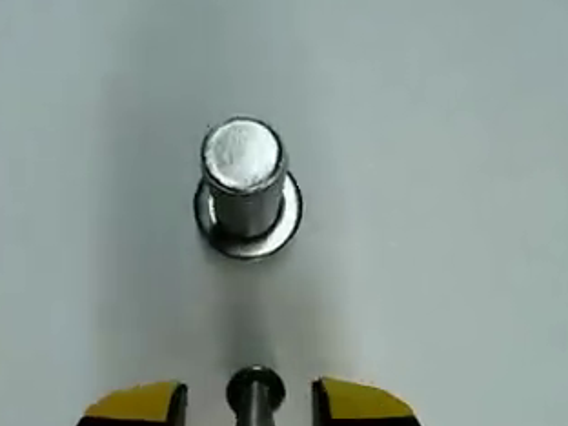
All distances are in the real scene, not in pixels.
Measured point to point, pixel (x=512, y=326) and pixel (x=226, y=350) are 126 mm apart.
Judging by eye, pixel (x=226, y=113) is 157 mm from the camera.
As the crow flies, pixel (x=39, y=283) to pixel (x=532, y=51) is 288 mm.
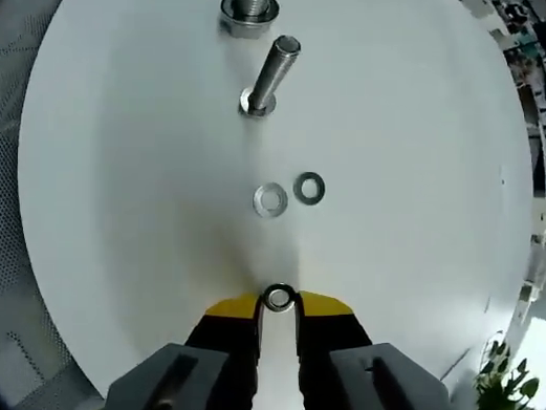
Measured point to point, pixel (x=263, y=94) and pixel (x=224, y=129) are 33 mm apart.
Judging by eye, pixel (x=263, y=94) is 94 mm from the camera.
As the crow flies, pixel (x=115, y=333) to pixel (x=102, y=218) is 84 mm.
